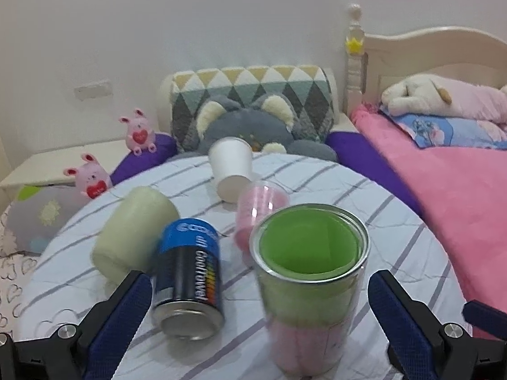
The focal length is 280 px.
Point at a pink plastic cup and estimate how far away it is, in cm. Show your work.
Position in the image: (262, 198)
Edges: (234, 236), (276, 184)
Size in pixels = √((276 − 234)² + (236 − 184)²) = 67 px
Real size ≈ 7.9 cm
Depth = focal length × real size / size in pixels = 280 × 7.9 / 67 = 33.0 cm
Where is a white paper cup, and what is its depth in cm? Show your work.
Position in the image: (230, 155)
Edges: (212, 170), (252, 169)
Size in pixels = √((252 − 212)² + (170 − 169)²) = 40 px
Real size ≈ 5.8 cm
Depth = focal length × real size / size in pixels = 280 × 5.8 / 40 = 40.6 cm
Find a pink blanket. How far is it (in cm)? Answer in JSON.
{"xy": [482, 200], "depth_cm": 60.0}
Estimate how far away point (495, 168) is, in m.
0.737
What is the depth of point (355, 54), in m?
1.059
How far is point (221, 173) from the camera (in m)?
0.391
